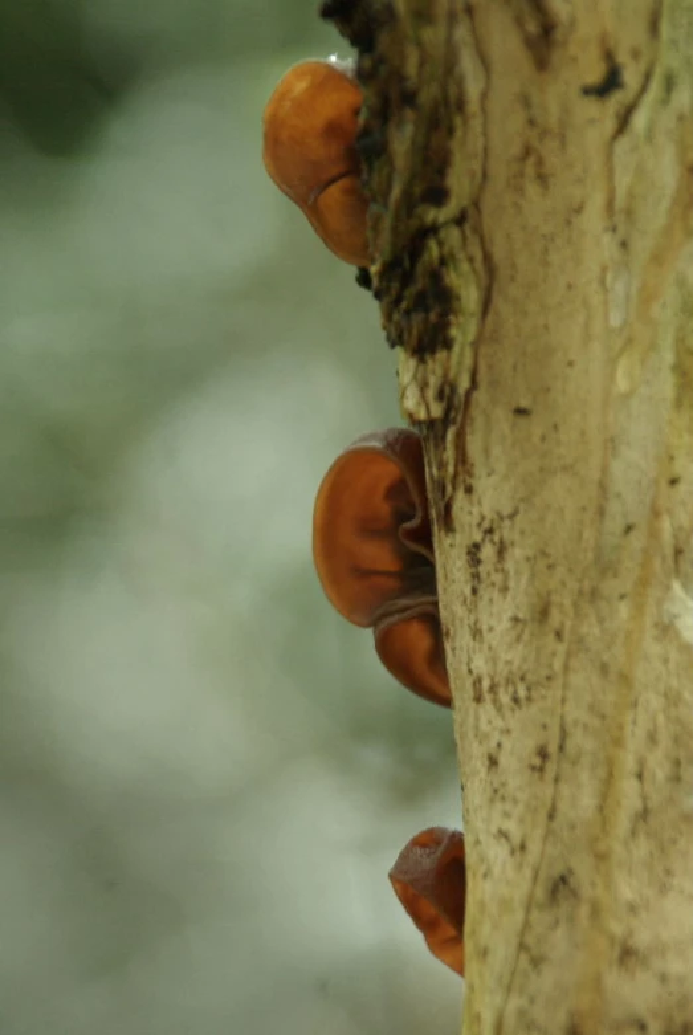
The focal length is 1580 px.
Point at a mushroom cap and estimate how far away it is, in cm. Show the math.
Pixel: (384, 555)
Edge pixels: (358, 439), (416, 693)
Size in pixels = √((416 - 358)² + (693 - 439)²) = 261 px
Physical size ≈ 3.8 cm
Distance from the camera = focal length · physical size / size in pixels = 1580 · 3.8 / 261 = 23.0 cm
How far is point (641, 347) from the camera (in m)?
0.180
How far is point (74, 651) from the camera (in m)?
0.293
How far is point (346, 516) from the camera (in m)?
0.229
